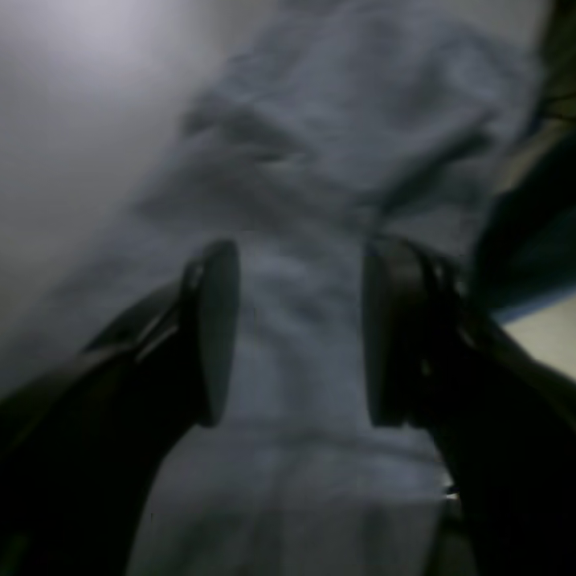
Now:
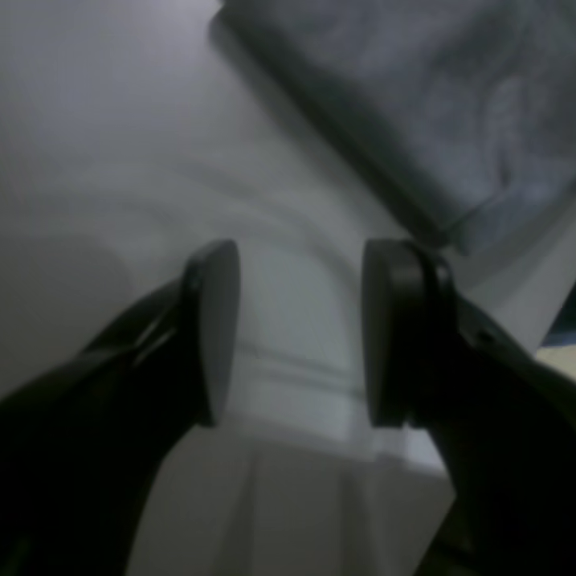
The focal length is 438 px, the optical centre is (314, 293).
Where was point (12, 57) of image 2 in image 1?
out of view
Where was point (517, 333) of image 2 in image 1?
hidden
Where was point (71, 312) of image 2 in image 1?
out of view
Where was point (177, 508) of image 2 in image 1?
out of view
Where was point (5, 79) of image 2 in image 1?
out of view
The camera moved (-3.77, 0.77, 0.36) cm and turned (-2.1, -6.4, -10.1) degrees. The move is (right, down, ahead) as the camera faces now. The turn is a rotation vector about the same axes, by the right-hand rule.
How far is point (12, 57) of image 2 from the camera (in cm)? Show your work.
Same point in image 1: out of view, so can't triangulate
Depth ≈ 17.7 cm
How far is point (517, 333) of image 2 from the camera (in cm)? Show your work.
Same point in image 1: hidden, so can't triangulate
Depth ≈ 23.4 cm
